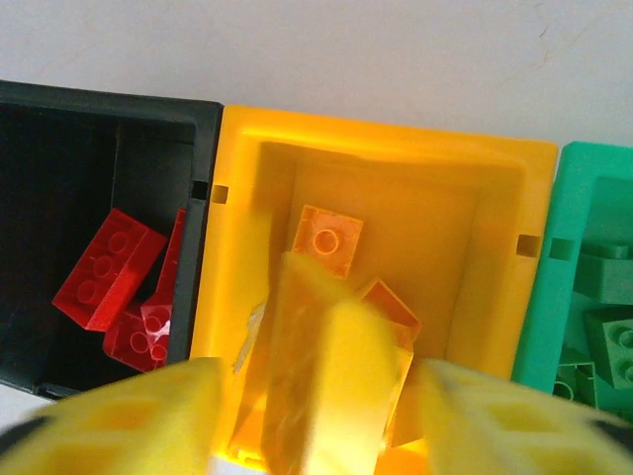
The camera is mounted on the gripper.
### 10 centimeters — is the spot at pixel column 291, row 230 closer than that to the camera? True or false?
false

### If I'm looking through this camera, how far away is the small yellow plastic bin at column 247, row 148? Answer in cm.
15.2 centimeters

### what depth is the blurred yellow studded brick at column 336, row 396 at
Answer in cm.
8.3 centimeters

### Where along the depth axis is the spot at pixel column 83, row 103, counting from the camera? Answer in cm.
16.3 centimeters

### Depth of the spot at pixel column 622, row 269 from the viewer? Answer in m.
0.163 meters

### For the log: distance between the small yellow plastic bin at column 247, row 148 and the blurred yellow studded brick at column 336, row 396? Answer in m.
0.102 meters

